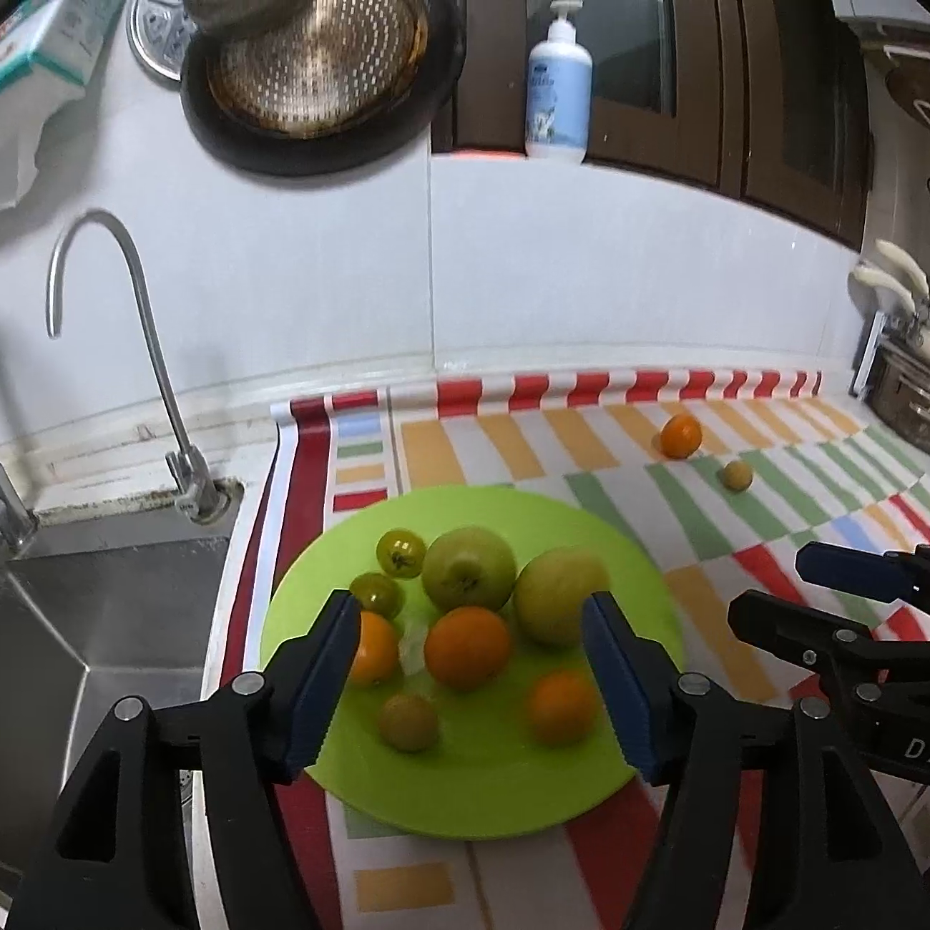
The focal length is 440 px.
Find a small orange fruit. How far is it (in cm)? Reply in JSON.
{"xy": [469, 641], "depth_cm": 18.4}
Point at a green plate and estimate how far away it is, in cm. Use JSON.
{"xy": [485, 782], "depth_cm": 15.5}
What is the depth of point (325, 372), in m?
0.389
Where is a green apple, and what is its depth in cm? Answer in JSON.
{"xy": [553, 586], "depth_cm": 20.0}
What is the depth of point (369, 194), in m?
0.299
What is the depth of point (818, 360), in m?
0.510
